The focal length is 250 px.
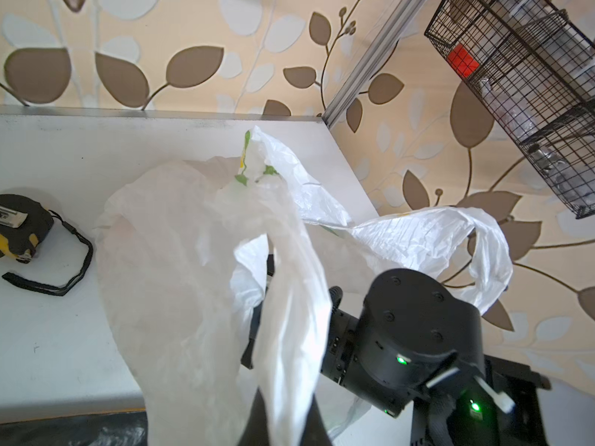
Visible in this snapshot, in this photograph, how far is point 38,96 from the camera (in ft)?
1.191

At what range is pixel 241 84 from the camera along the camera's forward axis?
1.748 feet

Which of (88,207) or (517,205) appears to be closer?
(88,207)

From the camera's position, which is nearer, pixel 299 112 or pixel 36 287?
pixel 36 287

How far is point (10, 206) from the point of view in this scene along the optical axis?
0.266 m

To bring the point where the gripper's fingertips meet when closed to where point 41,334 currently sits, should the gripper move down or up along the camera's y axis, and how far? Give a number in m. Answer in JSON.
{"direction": "down", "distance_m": 0.062}

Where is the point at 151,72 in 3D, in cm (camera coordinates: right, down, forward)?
(-25.3, -24.4, 42.0)

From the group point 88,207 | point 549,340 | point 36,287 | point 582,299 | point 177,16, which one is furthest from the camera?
point 549,340

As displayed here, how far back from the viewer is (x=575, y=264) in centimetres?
47.1

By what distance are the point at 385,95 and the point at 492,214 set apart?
1.203 feet

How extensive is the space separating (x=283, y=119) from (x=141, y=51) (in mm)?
355

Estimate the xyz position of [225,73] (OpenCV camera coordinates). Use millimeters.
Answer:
(-145, -280, 492)

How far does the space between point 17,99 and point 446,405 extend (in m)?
0.620

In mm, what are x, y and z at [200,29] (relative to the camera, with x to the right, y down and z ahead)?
(-161, -300, 405)

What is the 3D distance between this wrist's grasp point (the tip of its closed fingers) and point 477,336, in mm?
126

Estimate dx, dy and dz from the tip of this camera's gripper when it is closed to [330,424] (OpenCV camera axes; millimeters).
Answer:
(32, 106, 115)

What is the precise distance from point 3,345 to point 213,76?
47.8cm

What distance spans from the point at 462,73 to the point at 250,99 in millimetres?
418

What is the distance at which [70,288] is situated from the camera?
0.933 ft

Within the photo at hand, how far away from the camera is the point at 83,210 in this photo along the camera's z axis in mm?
329

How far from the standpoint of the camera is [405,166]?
2.176 ft

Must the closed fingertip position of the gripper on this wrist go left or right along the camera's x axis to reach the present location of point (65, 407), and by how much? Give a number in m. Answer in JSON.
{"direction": "left", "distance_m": 0.232}

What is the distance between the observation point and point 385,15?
57.3cm

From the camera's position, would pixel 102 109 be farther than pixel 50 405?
Yes

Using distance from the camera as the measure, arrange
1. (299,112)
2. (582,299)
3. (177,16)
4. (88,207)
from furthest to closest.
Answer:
(299,112) > (582,299) > (177,16) > (88,207)

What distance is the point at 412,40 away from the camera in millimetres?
590

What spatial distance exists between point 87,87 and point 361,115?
630 mm
